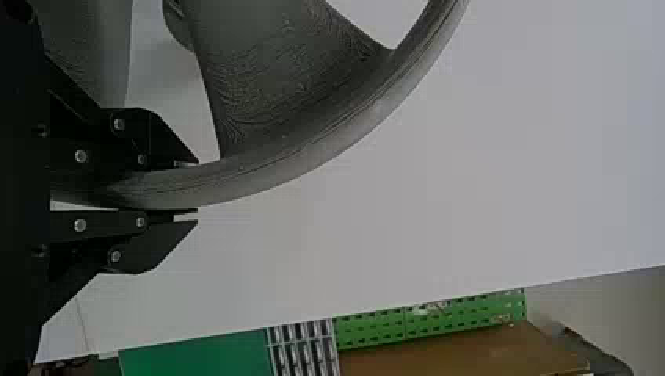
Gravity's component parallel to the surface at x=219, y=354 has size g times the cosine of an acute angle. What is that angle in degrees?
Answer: About 0 degrees.
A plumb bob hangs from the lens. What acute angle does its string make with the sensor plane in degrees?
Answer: About 82 degrees.
